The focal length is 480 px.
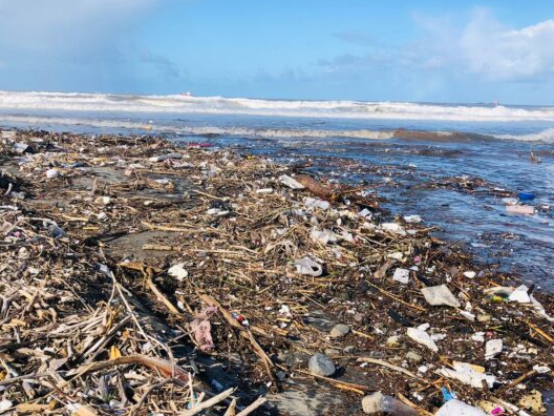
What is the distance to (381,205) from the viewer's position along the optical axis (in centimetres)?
742

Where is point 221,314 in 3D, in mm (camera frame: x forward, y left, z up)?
(3557, 410, -792)

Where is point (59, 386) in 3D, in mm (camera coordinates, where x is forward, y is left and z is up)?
(2263, 1035, -845)

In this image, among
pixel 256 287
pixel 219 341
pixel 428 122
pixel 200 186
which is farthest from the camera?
pixel 428 122

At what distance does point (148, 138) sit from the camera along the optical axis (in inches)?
453

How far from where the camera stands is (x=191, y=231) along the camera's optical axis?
4.99 m

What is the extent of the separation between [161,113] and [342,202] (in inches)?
954

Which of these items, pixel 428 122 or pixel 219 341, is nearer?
pixel 219 341

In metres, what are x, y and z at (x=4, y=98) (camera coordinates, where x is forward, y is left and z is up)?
(32.63, 18.53, 7.46)

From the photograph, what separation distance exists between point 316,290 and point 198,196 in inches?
109

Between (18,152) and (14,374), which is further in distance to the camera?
(18,152)

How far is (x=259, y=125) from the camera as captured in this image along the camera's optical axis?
22.1 meters

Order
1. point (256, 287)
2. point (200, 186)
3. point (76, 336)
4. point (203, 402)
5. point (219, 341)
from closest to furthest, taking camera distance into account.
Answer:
1. point (203, 402)
2. point (76, 336)
3. point (219, 341)
4. point (256, 287)
5. point (200, 186)

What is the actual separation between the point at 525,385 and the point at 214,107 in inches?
1313

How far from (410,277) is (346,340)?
4.07 ft

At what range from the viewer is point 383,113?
34.5 m

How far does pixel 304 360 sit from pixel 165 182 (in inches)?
171

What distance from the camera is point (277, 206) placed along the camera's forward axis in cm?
587

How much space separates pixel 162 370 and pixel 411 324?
2.07 meters

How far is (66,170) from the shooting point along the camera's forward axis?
700 centimetres

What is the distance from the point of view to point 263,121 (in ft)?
83.3

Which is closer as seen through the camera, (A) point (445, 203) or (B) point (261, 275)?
(B) point (261, 275)

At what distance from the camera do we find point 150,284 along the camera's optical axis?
3.80 meters
